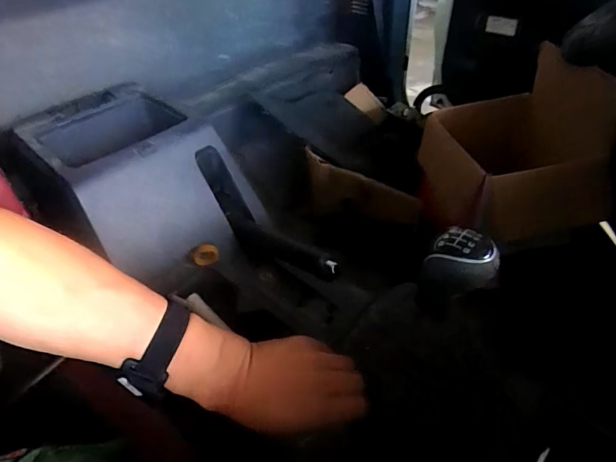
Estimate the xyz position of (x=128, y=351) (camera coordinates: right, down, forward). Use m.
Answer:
(-0.134, 0.090, 0.311)

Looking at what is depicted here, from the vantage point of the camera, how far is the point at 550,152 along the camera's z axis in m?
0.854

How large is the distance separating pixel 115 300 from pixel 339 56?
0.960m

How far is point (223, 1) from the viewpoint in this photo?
2.778 feet

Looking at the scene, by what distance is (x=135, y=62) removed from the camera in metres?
0.777

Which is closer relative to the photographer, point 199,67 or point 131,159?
point 131,159

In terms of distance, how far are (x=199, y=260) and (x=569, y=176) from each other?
1.862ft

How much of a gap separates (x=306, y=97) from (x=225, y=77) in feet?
0.623

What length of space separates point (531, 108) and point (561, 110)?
5.4cm

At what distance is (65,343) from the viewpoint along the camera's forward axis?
0.297 metres

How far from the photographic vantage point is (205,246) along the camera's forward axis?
56.7 cm

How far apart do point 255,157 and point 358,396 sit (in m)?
0.668

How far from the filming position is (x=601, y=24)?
1.566 ft

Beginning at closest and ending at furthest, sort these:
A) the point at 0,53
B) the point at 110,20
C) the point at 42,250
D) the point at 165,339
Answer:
1. the point at 42,250
2. the point at 165,339
3. the point at 0,53
4. the point at 110,20

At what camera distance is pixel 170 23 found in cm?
81.2

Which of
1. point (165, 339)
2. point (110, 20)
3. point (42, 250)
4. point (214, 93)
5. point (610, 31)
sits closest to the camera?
point (42, 250)

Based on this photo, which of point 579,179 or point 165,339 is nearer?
point 165,339

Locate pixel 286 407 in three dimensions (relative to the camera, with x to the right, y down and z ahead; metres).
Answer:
(-0.018, 0.147, 0.346)

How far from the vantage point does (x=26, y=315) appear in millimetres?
278

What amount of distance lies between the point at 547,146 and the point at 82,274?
0.878 m

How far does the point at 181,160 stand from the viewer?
0.563m

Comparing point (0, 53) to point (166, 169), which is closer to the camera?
point (166, 169)

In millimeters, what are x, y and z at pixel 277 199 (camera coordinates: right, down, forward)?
(-69, -72, 946)
